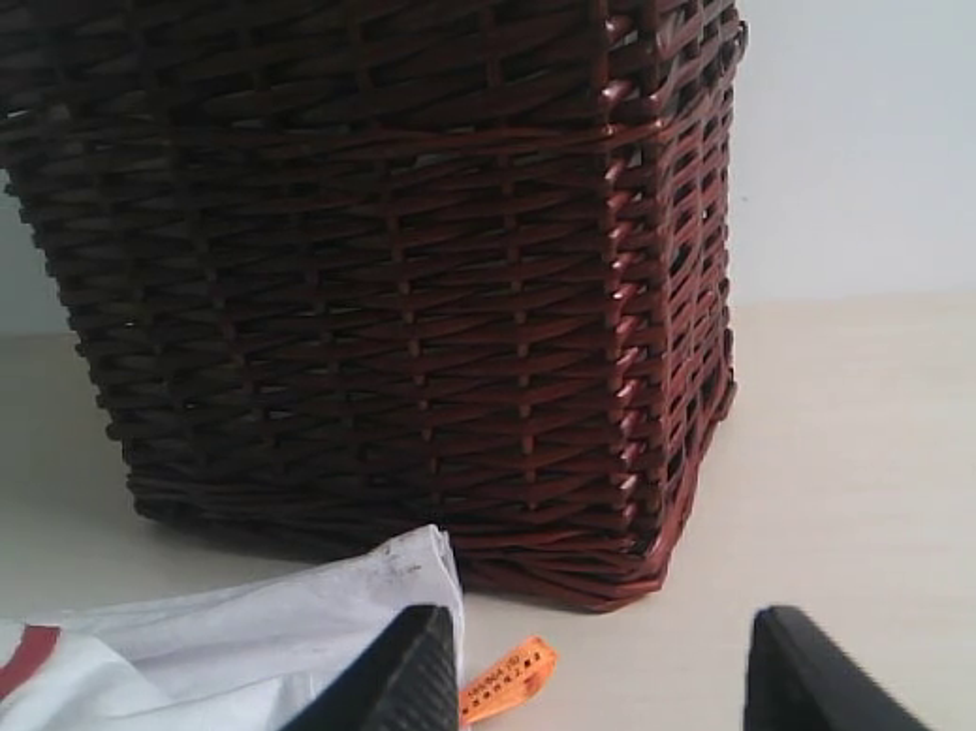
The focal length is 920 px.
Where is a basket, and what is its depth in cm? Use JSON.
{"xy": [386, 254], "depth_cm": 35.0}
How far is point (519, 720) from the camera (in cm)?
35.9
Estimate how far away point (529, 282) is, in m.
0.342
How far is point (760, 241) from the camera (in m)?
0.669
